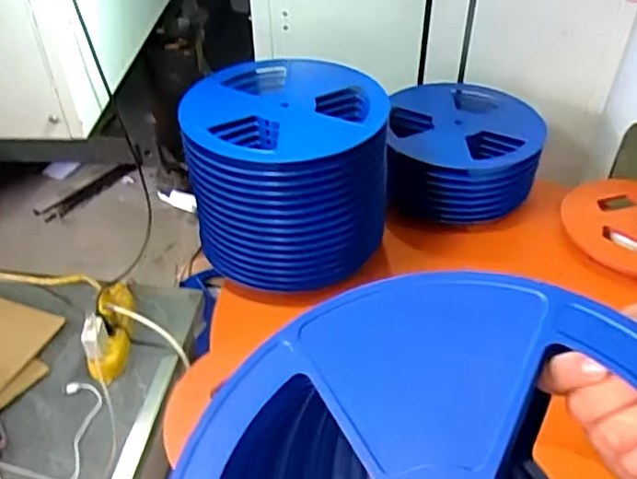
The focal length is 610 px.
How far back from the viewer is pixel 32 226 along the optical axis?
201.5cm

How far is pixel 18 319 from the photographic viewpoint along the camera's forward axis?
104.4 cm

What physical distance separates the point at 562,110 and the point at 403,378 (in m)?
1.074

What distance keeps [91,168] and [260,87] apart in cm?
137.5

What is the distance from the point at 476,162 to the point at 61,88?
26.71 inches

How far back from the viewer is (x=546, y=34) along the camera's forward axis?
4.659 feet

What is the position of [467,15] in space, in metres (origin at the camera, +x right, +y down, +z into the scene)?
(0.340, -0.513, 1.399)

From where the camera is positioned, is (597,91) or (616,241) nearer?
(616,241)

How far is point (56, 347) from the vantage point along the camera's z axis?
1.032 m

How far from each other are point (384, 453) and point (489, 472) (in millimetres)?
56

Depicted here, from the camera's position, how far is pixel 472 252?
113.0 cm

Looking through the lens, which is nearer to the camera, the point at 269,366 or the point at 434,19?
the point at 269,366

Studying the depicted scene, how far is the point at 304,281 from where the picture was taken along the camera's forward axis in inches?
39.68

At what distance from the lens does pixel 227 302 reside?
40.66 inches

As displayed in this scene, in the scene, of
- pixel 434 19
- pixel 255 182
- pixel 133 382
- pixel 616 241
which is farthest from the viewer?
pixel 434 19

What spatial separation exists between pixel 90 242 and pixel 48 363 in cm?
104.2

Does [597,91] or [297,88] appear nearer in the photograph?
[297,88]

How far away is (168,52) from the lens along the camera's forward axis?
73.56 inches

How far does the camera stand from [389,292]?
37.2 cm

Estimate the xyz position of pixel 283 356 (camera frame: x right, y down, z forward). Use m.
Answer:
(-0.021, 0.072, 0.377)

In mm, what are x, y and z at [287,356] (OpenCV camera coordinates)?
(-19, 72, 376)

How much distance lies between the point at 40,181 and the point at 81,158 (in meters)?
0.161

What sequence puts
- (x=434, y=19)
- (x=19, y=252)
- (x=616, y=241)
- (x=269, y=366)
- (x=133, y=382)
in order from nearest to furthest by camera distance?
(x=269, y=366), (x=133, y=382), (x=616, y=241), (x=434, y=19), (x=19, y=252)
